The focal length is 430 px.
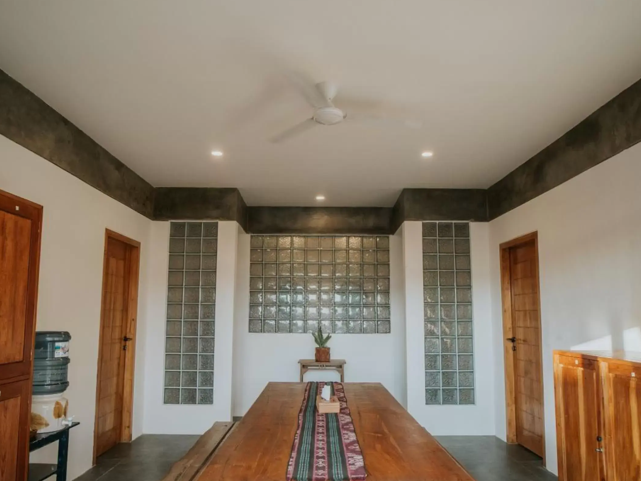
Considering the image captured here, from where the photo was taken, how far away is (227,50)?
7.97 ft

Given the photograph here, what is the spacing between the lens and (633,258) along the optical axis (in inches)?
105

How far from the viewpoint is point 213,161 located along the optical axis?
166 inches

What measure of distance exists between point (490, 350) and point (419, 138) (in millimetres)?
2682

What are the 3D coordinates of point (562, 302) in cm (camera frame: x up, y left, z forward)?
(-52, -202, 349)

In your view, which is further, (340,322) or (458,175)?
(340,322)

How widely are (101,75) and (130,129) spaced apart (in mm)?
838

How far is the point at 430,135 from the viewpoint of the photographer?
11.5ft

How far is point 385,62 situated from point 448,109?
0.78m

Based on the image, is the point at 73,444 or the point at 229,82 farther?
the point at 73,444

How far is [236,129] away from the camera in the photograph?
347 cm

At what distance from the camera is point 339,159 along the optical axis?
4.09 m

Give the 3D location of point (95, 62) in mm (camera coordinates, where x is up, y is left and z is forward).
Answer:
(1028, 1301, 2568)

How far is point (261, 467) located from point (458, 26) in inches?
88.6

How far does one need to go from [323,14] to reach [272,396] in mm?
2445

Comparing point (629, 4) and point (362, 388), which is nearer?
point (629, 4)

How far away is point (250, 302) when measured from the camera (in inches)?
229

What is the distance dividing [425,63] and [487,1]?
0.52m

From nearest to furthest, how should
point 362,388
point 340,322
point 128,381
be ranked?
point 362,388 → point 128,381 → point 340,322

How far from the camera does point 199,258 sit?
16.6 ft

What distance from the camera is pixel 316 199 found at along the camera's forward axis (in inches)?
220

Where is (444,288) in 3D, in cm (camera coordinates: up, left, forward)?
(-57, -146, 494)

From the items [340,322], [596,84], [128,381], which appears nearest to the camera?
[596,84]
